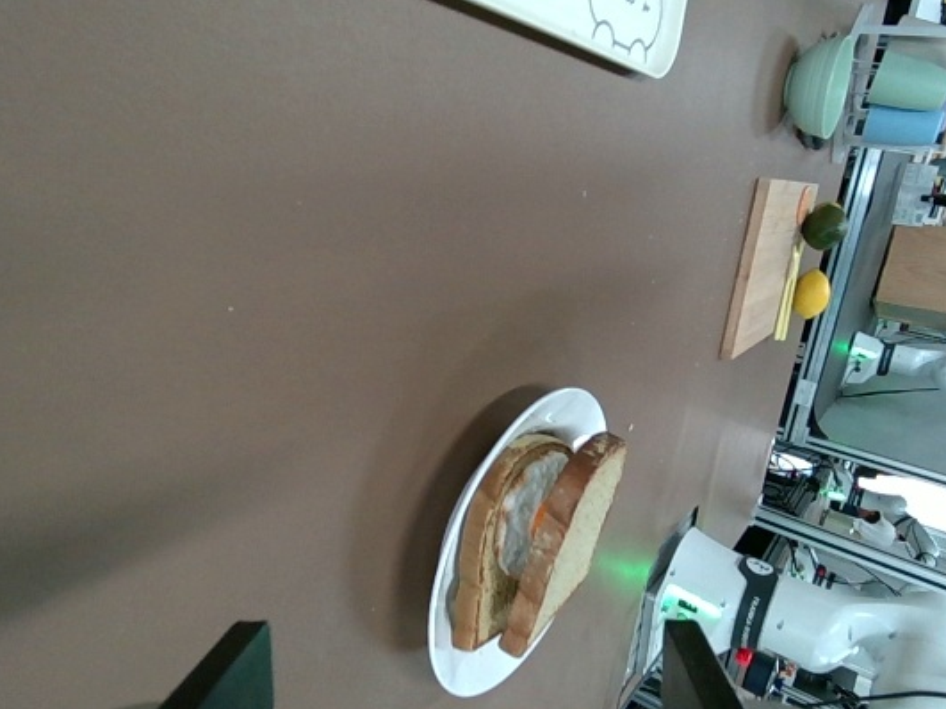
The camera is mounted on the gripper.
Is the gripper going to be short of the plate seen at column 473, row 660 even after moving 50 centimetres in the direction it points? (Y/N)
N.
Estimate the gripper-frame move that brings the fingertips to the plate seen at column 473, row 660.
Left by 1.7 centimetres / down by 15.8 centimetres / forward by 29.4 centimetres.
